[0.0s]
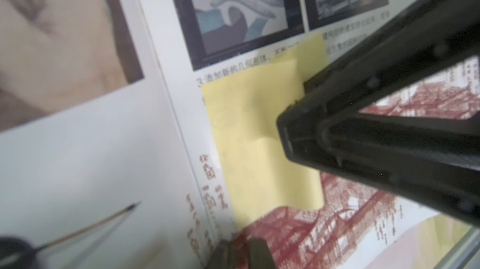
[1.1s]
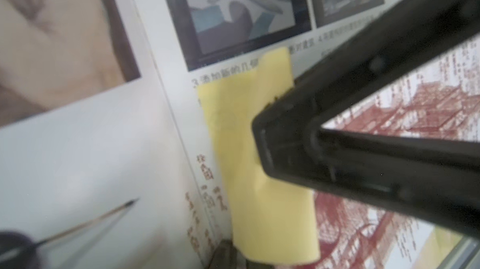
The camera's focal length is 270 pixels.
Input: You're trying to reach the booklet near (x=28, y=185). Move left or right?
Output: left
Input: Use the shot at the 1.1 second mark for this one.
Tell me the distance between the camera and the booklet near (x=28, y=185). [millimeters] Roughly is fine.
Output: 64 mm
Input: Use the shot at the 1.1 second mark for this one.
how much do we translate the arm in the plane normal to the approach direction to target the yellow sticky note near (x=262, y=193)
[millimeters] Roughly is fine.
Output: right 6 mm, up 21 mm
